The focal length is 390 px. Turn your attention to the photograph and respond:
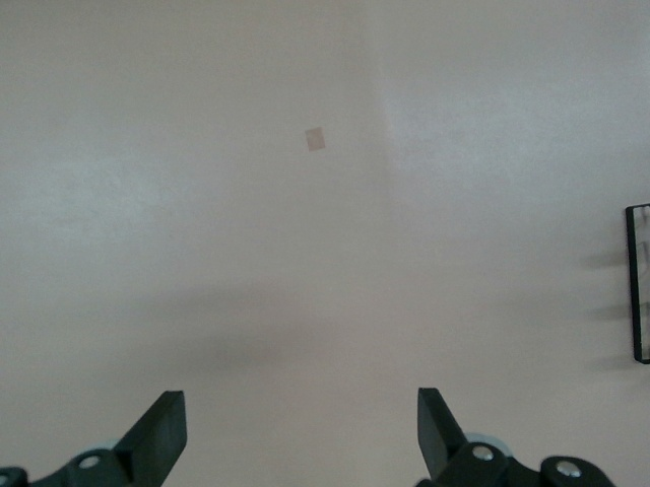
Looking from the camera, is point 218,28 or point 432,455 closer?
point 432,455

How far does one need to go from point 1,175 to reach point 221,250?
34.4cm

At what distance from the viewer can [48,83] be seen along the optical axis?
556 mm

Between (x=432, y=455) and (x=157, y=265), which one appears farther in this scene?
(x=157, y=265)

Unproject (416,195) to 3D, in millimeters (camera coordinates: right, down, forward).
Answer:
(124, -74, 552)

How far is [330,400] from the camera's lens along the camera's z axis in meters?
0.588

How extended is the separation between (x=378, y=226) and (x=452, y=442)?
455 mm

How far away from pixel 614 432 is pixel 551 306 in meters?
0.214

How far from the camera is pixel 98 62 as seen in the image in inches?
21.67

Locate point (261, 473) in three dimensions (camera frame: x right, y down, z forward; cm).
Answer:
(-10.3, 34.9, 60.5)

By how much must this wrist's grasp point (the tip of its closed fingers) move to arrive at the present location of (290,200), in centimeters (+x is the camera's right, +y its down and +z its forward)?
(-4.2, -13.0, 39.5)

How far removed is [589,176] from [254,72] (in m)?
0.486

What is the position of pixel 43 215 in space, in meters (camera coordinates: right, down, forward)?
(-0.422, -0.048, 0.577)

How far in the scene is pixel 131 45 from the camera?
1.792ft

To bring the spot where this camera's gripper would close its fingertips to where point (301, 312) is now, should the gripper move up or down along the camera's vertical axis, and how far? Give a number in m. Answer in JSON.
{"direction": "down", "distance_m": 0.033}

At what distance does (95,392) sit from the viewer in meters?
0.603

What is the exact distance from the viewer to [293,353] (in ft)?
1.913

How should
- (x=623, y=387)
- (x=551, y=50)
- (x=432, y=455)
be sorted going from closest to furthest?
1. (x=432, y=455)
2. (x=551, y=50)
3. (x=623, y=387)

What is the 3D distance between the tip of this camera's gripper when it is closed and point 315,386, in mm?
447

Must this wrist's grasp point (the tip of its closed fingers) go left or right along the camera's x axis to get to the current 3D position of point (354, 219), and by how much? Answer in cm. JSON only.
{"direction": "right", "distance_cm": 4.8}

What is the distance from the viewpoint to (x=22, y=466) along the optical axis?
2.034 ft

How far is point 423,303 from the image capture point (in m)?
0.568

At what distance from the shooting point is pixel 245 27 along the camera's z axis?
21.16 inches

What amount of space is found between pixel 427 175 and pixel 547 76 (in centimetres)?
20.7

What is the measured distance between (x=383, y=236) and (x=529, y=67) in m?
0.302

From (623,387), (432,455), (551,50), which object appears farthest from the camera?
(623,387)

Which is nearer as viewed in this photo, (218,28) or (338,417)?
(218,28)
